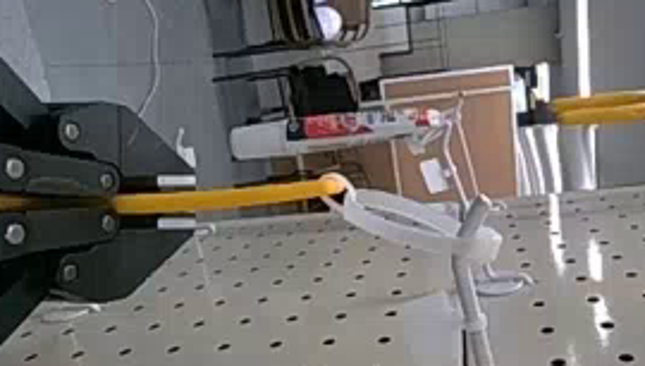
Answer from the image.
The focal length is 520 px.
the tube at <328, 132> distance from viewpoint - 0.5 metres
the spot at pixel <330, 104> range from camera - 3.2 metres
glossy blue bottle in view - no
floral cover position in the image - no floral cover visible
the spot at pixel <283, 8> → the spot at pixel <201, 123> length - 0.8 metres
